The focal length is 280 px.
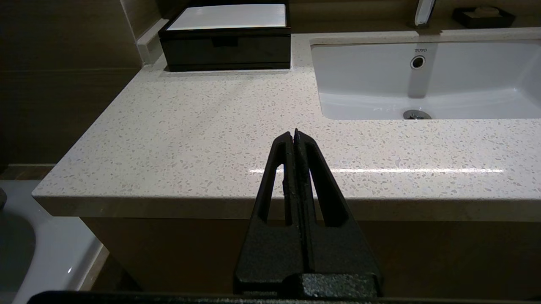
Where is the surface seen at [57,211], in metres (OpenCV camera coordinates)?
(-0.238, 0.061, 0.306)

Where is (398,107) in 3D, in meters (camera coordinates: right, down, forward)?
(0.282, -0.108, 0.600)

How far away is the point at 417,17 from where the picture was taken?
57.8cm

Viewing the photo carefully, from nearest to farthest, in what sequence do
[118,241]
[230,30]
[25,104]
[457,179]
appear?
[457,179]
[118,241]
[230,30]
[25,104]

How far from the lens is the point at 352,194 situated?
0.877 ft

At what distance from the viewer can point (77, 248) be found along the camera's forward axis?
1.627 ft

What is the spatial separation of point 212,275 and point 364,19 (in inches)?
24.92

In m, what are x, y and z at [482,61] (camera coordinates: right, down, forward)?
(0.424, -0.193, 0.544)

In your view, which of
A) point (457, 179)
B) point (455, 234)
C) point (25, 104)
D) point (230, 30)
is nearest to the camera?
point (457, 179)

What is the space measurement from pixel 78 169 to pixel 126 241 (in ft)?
0.415

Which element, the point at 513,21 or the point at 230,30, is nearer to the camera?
the point at 230,30

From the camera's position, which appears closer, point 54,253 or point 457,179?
point 457,179

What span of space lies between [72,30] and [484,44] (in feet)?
2.469

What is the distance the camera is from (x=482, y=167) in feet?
0.933

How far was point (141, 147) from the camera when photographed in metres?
0.337

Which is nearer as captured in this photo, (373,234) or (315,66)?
(373,234)

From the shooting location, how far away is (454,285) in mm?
425

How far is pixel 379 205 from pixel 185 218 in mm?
202

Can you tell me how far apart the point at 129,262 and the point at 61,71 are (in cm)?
37.2

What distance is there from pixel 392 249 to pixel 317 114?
20.1 cm

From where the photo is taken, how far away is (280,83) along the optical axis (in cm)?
43.5

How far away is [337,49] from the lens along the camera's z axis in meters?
0.550

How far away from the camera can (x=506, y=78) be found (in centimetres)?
55.8
